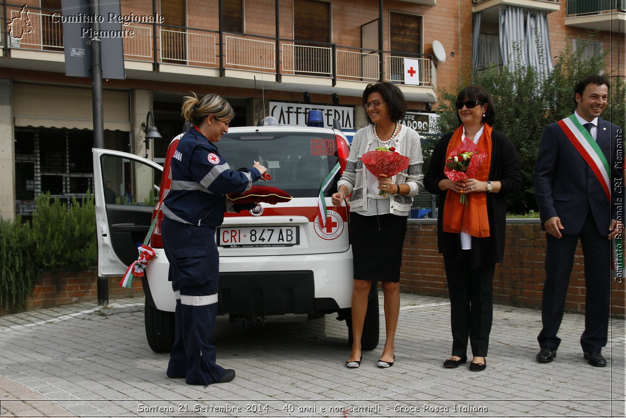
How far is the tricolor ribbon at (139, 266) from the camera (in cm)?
462.1
